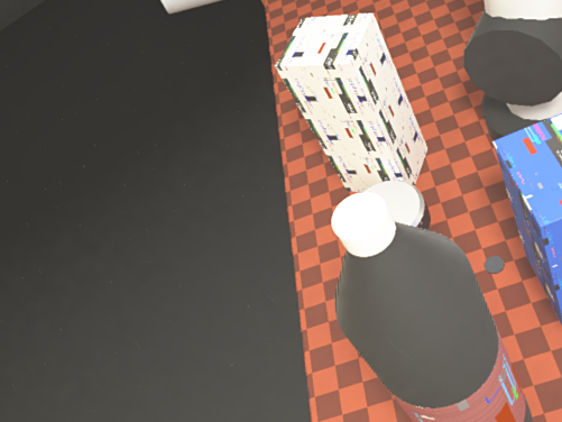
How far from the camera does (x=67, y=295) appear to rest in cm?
200.1

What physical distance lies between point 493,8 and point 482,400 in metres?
0.358

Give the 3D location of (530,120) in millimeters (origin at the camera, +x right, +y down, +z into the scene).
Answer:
(270, -97, 672)

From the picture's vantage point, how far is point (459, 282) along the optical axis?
0.362 metres

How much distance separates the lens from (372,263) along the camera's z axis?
1.116ft

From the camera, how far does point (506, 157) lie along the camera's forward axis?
48.6cm

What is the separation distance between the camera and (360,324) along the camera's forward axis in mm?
368

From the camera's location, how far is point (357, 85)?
1.977 feet

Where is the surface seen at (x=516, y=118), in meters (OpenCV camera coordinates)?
(0.259, -0.101, 0.681)

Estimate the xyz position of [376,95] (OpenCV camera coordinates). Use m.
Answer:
(0.096, -0.115, 0.633)

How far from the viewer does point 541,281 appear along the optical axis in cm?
58.2

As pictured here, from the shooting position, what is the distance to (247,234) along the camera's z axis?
1832 mm

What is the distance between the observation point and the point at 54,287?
2.049 metres
